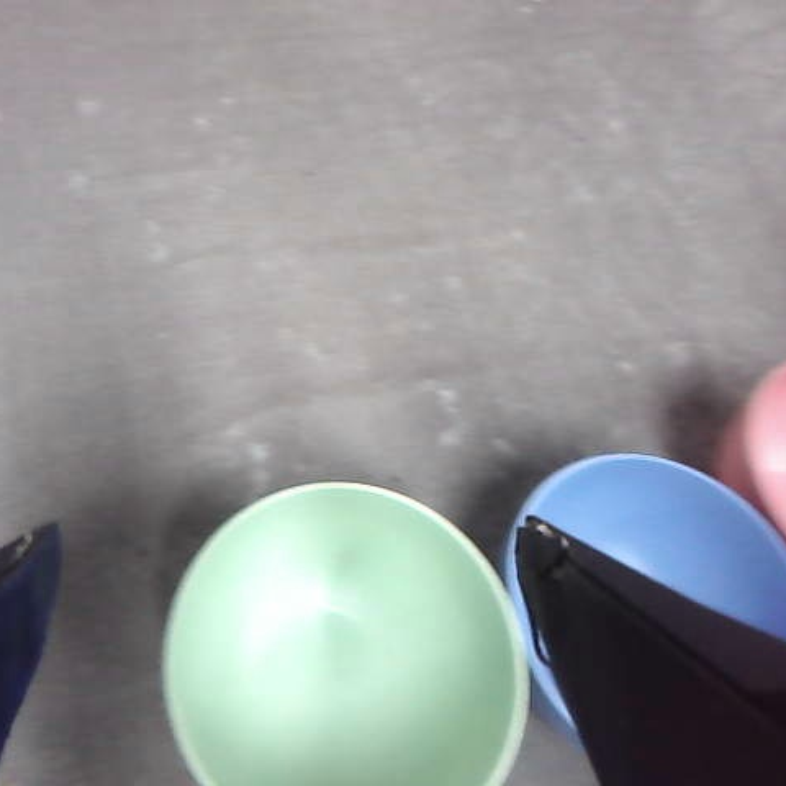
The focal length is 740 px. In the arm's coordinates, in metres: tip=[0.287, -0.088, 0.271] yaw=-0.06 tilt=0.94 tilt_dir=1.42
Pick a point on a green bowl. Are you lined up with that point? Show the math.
Green bowl: pixel (346, 645)
Where the gripper would land if lowered straight down: (231, 736)
Error right in the image ≈ 0.057 m
Error up in the image ≈ 0.047 m
Image right, in the arm's axes = (cos(yaw), sin(yaw)) = (cos(-0.06), sin(-0.06)) = (0.998, -0.060)
Image up, in the arm's axes = (-sin(yaw), cos(yaw)) = (0.060, 0.998)
Move = error right × image right + error up × image up = 0.057 × (0.998, -0.060) + 0.047 × (0.060, 0.998) = (0.060, 0.043) m
Goal = tip + move = (0.287, -0.088) + (0.060, 0.043) = (0.347, -0.045) m
Distance to move = √(0.060² + 0.043²) = 0.074 m
Lined up (within 0.02 m)? 0.074 ≥ 0.02, so no
